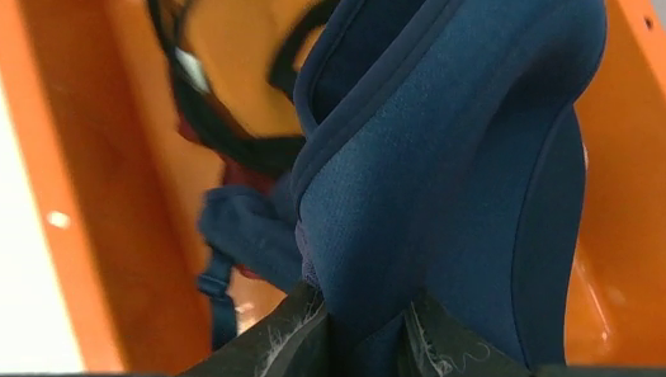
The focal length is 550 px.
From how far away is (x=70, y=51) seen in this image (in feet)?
0.890

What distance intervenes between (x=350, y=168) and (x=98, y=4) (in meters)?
0.294

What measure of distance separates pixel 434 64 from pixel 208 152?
0.850 ft

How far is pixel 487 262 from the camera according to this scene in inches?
4.65

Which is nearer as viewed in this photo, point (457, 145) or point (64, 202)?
point (457, 145)

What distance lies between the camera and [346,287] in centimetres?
9.3

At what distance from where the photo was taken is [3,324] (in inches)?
12.23

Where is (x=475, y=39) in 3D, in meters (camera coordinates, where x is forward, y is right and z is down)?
(0.091, 0.024, -0.025)

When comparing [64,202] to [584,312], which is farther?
[584,312]

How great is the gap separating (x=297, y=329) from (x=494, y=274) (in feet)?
0.158

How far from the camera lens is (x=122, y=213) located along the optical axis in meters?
0.256

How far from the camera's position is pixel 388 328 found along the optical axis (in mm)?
96

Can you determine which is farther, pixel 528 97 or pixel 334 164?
pixel 528 97

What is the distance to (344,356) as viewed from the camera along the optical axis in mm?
96

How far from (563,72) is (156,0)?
17.8 centimetres

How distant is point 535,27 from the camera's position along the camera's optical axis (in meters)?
0.097

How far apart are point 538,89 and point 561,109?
0.013 m

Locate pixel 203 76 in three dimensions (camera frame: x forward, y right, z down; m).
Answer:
(0.236, -0.053, -0.046)

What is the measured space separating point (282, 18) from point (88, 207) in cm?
12.0

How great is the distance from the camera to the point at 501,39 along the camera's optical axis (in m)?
0.093

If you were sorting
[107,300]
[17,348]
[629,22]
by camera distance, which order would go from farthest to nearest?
1. [17,348]
2. [629,22]
3. [107,300]

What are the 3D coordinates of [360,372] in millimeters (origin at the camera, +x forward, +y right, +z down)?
(95, 5, 32)

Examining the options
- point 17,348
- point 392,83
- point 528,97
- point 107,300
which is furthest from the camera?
point 17,348
